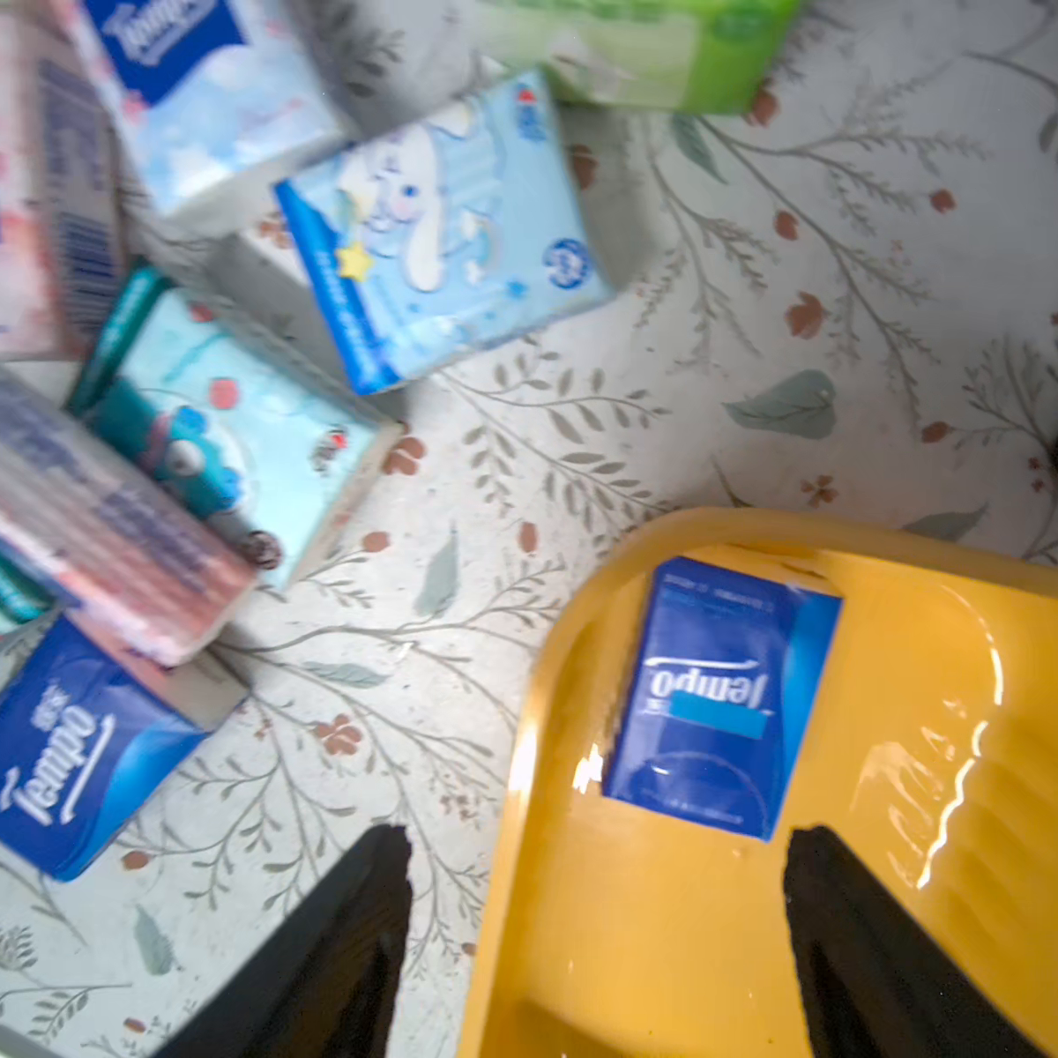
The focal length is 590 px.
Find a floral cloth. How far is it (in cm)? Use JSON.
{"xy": [897, 251], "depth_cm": 17.7}
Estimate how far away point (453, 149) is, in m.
0.146
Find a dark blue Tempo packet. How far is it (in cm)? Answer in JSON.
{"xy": [739, 633], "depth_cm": 16.1}
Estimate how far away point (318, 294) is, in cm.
15.6
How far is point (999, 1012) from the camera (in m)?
0.061
